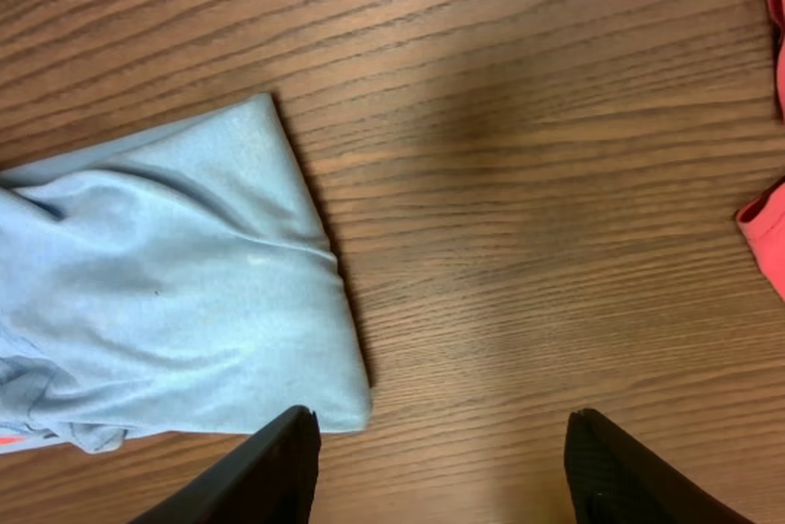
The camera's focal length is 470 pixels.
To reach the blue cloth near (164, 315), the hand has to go left.
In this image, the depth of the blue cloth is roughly twenty-five centimetres.
